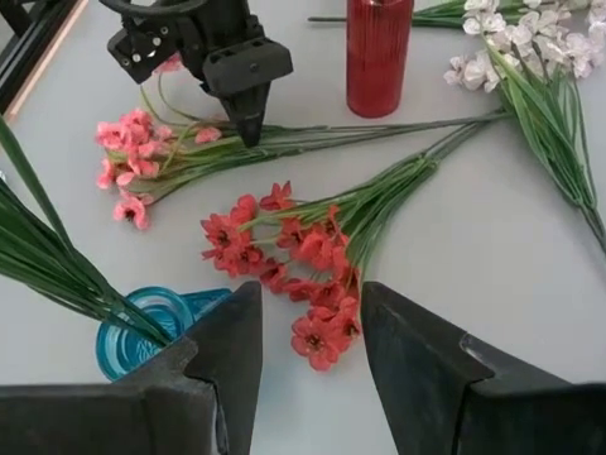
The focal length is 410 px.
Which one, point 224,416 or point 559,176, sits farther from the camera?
point 559,176

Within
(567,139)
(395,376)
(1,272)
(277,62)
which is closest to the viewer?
(395,376)

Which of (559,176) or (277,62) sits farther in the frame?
(559,176)

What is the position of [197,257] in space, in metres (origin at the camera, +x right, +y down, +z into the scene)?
(-0.089, 0.025, 0.339)

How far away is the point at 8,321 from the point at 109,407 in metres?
0.374

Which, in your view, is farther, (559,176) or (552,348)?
(559,176)

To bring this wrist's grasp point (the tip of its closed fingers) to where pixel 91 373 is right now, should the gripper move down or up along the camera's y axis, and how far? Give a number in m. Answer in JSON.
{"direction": "down", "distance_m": 0.090}

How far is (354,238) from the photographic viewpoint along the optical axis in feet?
1.016

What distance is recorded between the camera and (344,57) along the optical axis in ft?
1.432

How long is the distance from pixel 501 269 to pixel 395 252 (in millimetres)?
77

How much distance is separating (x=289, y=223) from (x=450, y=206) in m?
0.133

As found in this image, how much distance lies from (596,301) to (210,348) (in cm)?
31.7

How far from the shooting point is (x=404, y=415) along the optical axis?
8.1cm

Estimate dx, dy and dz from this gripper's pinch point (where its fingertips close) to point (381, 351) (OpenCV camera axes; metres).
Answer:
(0.015, 0.007, -0.019)

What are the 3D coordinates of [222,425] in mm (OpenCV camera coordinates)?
(-12, 30, 61)

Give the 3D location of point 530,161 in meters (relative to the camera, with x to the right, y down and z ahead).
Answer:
(0.190, -0.055, 0.355)

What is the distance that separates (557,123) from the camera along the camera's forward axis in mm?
347

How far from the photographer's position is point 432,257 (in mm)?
321

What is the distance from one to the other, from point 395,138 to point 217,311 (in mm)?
327

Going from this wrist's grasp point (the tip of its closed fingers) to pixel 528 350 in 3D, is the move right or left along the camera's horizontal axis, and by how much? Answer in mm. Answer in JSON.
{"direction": "right", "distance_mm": 149}

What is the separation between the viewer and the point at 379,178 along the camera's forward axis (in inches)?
13.59

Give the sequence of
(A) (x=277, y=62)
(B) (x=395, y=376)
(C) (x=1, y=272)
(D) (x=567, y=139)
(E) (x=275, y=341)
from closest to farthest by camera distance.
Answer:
(B) (x=395, y=376) < (C) (x=1, y=272) < (A) (x=277, y=62) < (E) (x=275, y=341) < (D) (x=567, y=139)

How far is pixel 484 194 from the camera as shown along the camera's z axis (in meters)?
0.344

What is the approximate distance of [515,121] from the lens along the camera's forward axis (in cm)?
37.6

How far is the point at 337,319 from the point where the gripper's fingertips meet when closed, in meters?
0.158

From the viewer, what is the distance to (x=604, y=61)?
40.0cm

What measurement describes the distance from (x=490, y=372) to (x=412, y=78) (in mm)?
397
